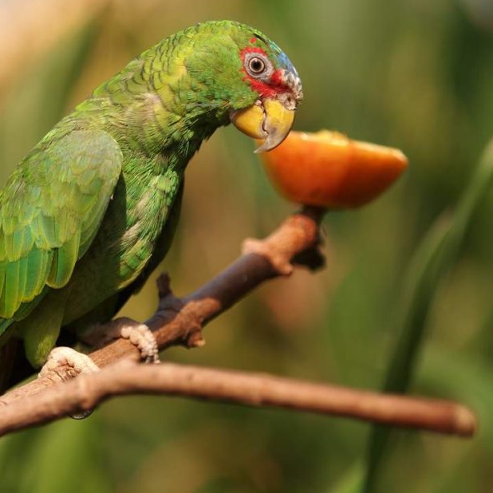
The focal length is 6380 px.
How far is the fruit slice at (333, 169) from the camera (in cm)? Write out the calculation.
Edge pixels: (259, 155), (400, 176)
True size ≈ 5.9 cm
Apparent size = √((400 − 259)² + (176 − 155)²) = 143 px
Depth = focal length × true size ÷ apparent size = 6380 × 5.9 ÷ 143 = 263.2 cm
